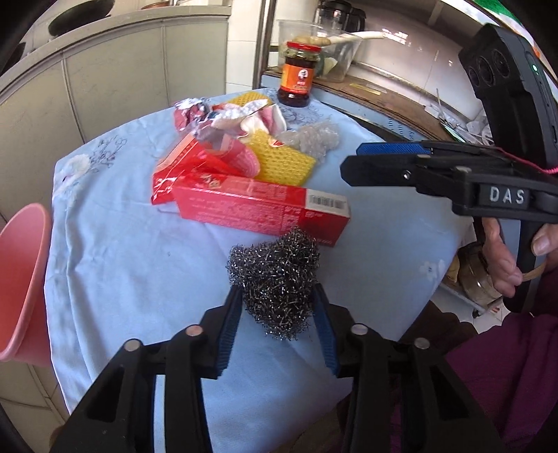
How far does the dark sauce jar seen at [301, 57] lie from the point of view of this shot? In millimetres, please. About 281 millimetres
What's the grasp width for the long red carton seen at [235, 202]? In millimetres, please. About 41 millimetres
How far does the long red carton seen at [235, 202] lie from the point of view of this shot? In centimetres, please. About 15.3 centimetres
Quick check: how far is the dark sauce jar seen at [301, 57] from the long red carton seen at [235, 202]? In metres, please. About 0.326 metres
